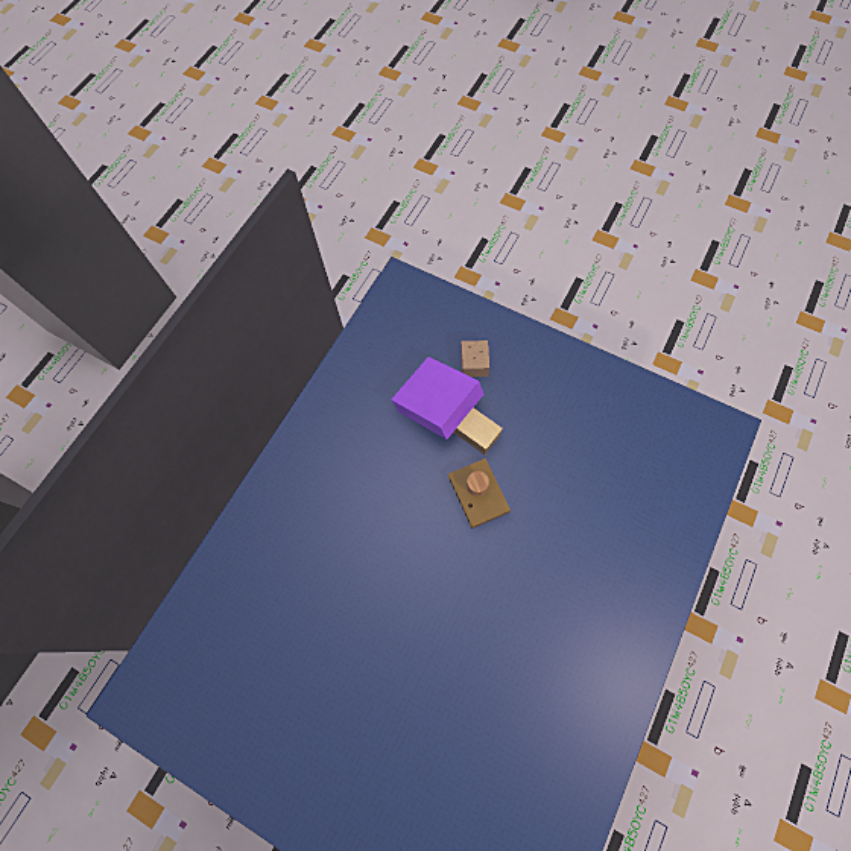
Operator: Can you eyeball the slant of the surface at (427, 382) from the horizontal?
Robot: roughly 20°
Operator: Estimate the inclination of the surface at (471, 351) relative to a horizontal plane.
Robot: roughly 1°
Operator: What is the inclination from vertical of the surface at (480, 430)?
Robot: roughly 90°
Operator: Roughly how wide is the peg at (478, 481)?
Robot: roughly 3.8cm
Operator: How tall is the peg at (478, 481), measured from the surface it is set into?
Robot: roughly 3.2cm
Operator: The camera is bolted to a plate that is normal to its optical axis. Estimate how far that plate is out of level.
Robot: roughly 21°
